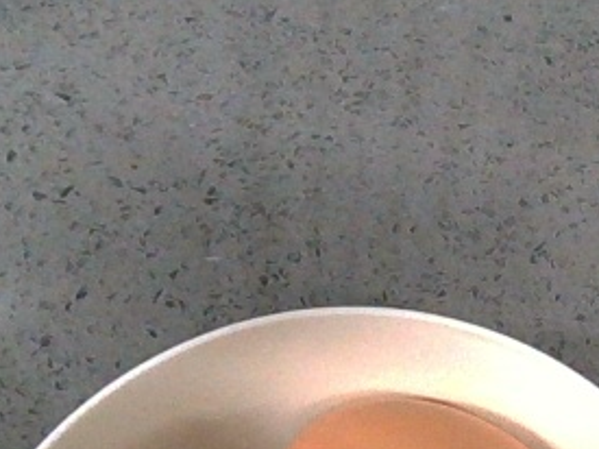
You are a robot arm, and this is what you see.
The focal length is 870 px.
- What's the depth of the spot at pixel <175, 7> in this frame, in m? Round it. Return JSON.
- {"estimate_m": 0.26}
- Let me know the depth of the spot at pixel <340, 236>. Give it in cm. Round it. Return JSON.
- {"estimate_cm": 21}
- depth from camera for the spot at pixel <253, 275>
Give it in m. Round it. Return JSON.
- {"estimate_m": 0.20}
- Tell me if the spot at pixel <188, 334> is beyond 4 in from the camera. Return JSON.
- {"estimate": true}
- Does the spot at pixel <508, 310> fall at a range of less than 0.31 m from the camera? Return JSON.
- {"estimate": true}
